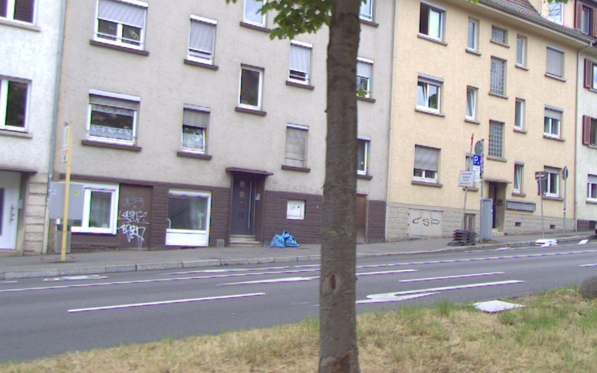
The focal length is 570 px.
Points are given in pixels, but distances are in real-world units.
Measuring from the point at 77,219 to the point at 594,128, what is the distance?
28348 millimetres

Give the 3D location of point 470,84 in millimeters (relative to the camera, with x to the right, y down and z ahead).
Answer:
(7966, -4527, 26800)

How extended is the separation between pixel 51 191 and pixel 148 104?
15.9 feet

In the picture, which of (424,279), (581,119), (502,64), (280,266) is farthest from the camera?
(581,119)

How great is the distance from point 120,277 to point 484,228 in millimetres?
16435

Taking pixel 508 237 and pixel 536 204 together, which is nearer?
pixel 508 237

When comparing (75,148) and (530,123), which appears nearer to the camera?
(75,148)

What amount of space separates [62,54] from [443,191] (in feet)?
53.5

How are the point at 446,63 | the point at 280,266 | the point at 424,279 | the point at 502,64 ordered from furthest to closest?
1. the point at 502,64
2. the point at 446,63
3. the point at 280,266
4. the point at 424,279

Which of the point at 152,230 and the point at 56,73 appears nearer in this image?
the point at 56,73

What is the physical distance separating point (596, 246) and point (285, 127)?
11.2 meters

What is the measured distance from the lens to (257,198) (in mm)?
20253

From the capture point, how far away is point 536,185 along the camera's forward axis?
80.0 ft

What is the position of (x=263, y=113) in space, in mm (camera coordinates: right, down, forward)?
(-1235, -2505, 20425)

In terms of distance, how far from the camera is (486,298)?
7.42 metres

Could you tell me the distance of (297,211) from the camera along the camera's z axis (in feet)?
69.6

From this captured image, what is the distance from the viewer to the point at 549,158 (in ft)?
97.4

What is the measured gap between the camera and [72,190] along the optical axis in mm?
14600

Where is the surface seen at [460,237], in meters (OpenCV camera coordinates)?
(6.09, 1.85, 21.66)

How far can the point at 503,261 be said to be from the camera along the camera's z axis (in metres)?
14.0

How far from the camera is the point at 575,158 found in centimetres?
3099

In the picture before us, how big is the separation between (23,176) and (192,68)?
6205mm

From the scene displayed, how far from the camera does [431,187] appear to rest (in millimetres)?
24985
